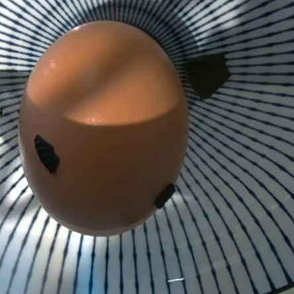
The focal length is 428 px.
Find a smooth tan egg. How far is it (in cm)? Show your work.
Pixel: (103, 128)
Opposite edges: (103, 21), (103, 235)
Span in pixels = 235 − 21 = 214 px
True span ≈ 5.2 cm
Depth = focal length × true span ÷ span in pixels = 428 × 5.2 ÷ 214 = 10.4 cm
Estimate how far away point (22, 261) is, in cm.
15.8
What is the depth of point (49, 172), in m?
0.098
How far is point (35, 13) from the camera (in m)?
0.122
